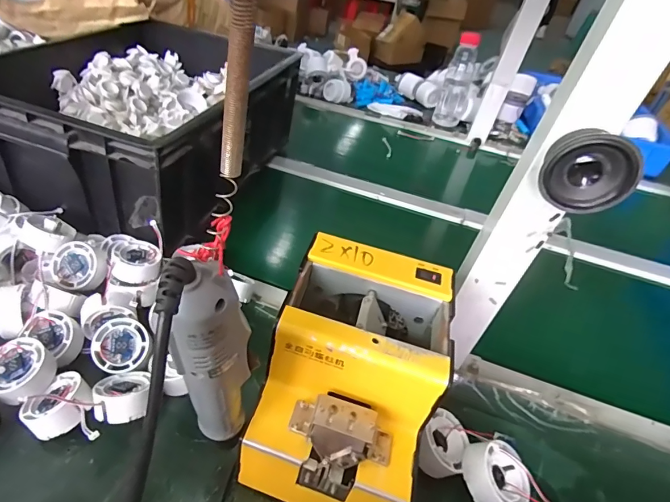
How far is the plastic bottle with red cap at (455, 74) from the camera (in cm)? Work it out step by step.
Opposite edges: (474, 31), (444, 129)
True size ~ 23.6 cm
Apparent size = sqrt((474 - 444)**2 + (129 - 31)**2) = 102 px
Focal length ~ 430 px
Distance from the camera = focal length * true size / apparent size = 430 * 23.6 / 102 = 99.5 cm
